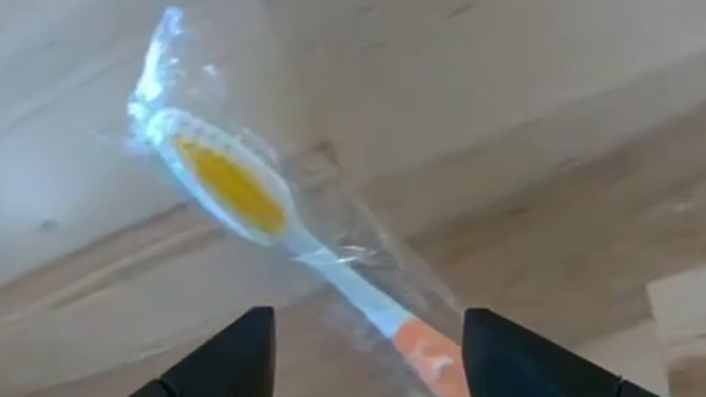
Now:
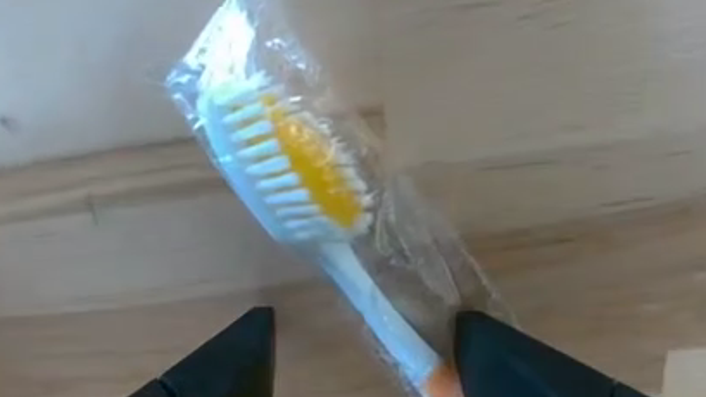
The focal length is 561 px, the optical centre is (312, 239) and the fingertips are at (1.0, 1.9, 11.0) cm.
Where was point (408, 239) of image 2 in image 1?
[384, 245]
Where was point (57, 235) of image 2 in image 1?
[108, 302]
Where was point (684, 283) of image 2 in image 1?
[639, 222]
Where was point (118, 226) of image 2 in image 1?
[151, 285]
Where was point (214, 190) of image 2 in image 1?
[219, 239]
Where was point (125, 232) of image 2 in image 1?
[157, 288]
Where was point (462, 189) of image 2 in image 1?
[416, 190]
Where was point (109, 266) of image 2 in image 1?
[153, 317]
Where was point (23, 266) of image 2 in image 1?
[89, 332]
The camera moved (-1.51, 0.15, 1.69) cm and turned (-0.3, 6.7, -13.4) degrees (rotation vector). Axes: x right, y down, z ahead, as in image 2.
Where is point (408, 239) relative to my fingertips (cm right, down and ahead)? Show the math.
Match in image 1: (384, 245)
Lens distortion: small
Corrected for the turn = (384, 245) rotated by (0.3, -6.7, 13.4) degrees = (316, 251)
Disparity in x = 316 − 408 = -92 px
Pixels from centre = 316 − 312 = 4 px
Depth = (focal length × move right − pixels from centre × move ahead) / disparity = (561 × (-1.51) − 4 × 1.69) / (-92) = (-847.11 − 6.76) / (-92) = -853.87 / (-92) = 9.3 cm
Right of the camera = (x − centre x) × depth / focal length = (408 − 312) × 9.3 / 561 = 1.6 cm
Down from the camera = (y − centre y) × depth / focal length = (239 − 239) × 9.3 / 561 = 0.0 cm
From the fingertips = (right, down, depth) − fingertips = (1.6, 0.0, 9.3) − (1.0, 1.9, 11.0) = (0.6, -1.9, -1.7) cm
Between the fingers? no
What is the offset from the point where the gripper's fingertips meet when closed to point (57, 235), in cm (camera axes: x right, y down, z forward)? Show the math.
Match in image 1: (108, 302)
Lens distortion: small
Corrected for the turn = (108, 302) rotated by (0.3, -6.7, 13.4) degrees = (21, 243)
Disparity in x = 21 − 57 = -36 px
Pixels from centre = 21 − 312 = -291 px
Depth = (focal length × move right − pixels from centre × move ahead) / disparity = (561 × (-1.51) − (-291) × 1.69) / (-36) = (-847.11 − (-491.79)) / (-36) = -355.32 / (-36) = 9.9 cm
Right of the camera = (x − centre x) × depth / focal length = (57 − 312) × 9.9 / 561 = -4.5 cm
Down from the camera = (y − centre y) × depth / focal length = (235 − 239) × 9.9 / 561 = -0.1 cm
From the fingertips = (right, down, depth) − fingertips = (-4.5, -0.1, 9.9) − (1.0, 1.9, 11.0) = (-5.5, -2.0, -1.1) cm
Between the fingers? no
